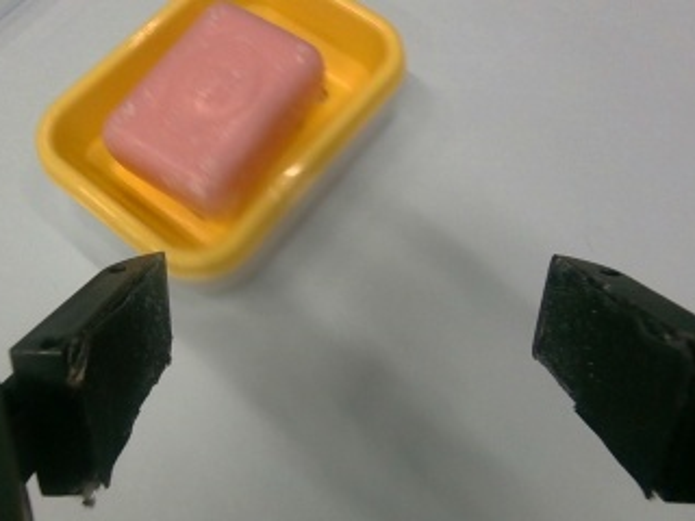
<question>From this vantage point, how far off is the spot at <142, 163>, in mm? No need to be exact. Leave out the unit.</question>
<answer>157</answer>
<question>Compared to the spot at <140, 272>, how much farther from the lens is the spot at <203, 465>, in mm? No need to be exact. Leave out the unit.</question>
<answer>80</answer>
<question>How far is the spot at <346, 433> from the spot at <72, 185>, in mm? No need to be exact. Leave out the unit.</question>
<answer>130</answer>
